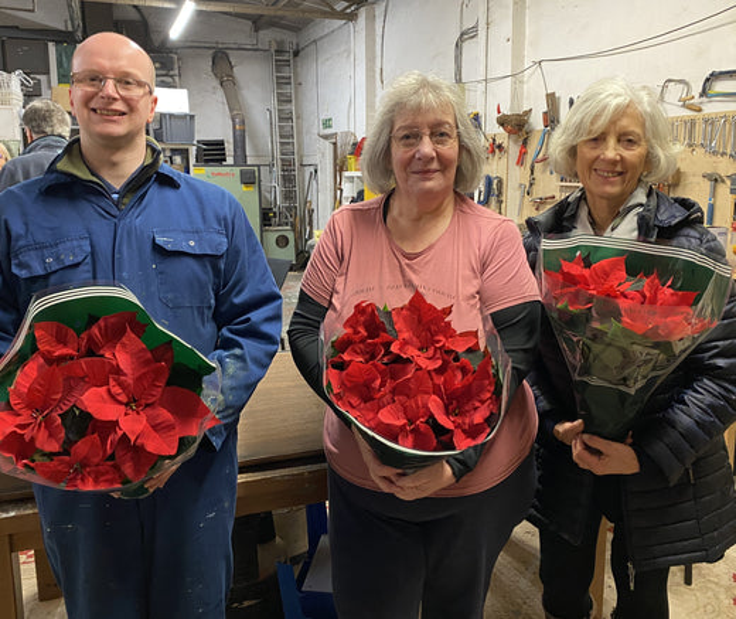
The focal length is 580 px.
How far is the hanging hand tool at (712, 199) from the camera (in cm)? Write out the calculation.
Opposite edges: (710, 171), (714, 226)
Actual size across the line of sight: about 30.8 cm
Size in the image = sqrt((714 - 710)^2 + (226 - 171)^2) = 55 px
Distance = focal length * actual size / size in the image = 580 * 30.8 / 55 = 324.8 cm
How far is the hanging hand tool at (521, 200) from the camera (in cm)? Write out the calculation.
Opposite edges: (522, 183), (519, 223)
Actual size across the line of sight: about 33.0 cm
Size in the image = sqrt((522 - 519)^2 + (223 - 183)^2) = 40 px
Distance = focal length * actual size / size in the image = 580 * 33.0 / 40 = 478.5 cm
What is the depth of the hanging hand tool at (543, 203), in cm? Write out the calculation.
Opposite edges: (532, 206), (554, 195)
Actual size across the line of sight: about 20.1 cm
Size in the image = sqrt((554 - 532)^2 + (206 - 195)^2) = 25 px
Distance = focal length * actual size / size in the image = 580 * 20.1 / 25 = 466.3 cm
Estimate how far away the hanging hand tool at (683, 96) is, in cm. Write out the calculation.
Opposite edges: (659, 95), (703, 109)
Actual size across the line of sight: about 27.6 cm
Size in the image = sqrt((703 - 659)^2 + (109 - 95)^2) = 46 px
Distance = focal length * actual size / size in the image = 580 * 27.6 / 46 = 348.0 cm
